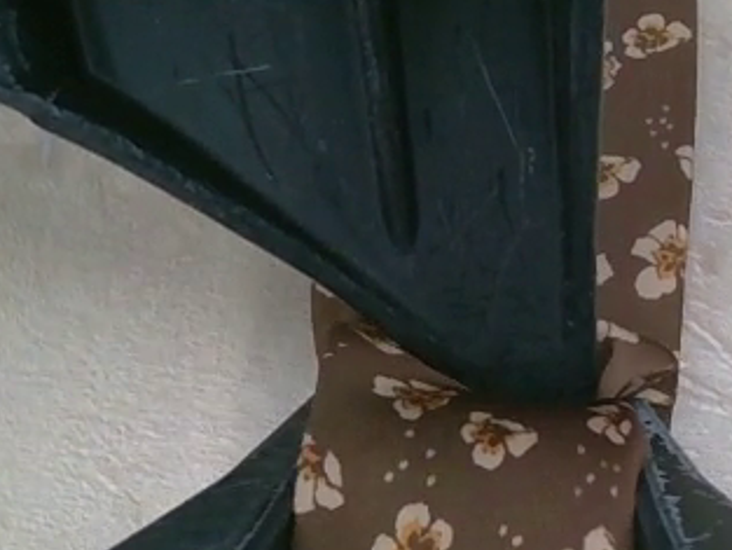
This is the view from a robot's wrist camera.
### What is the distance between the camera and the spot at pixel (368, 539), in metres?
0.104 metres

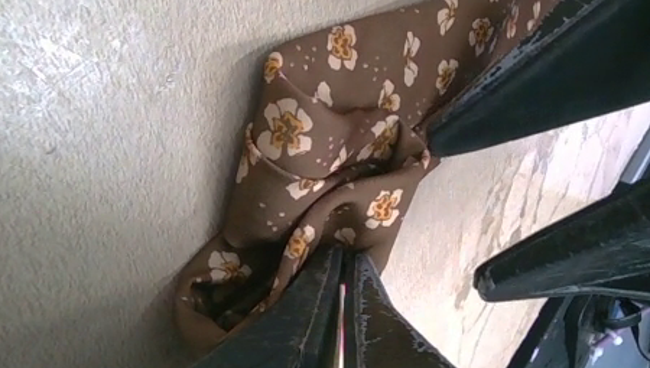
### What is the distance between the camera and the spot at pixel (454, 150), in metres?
0.164 metres

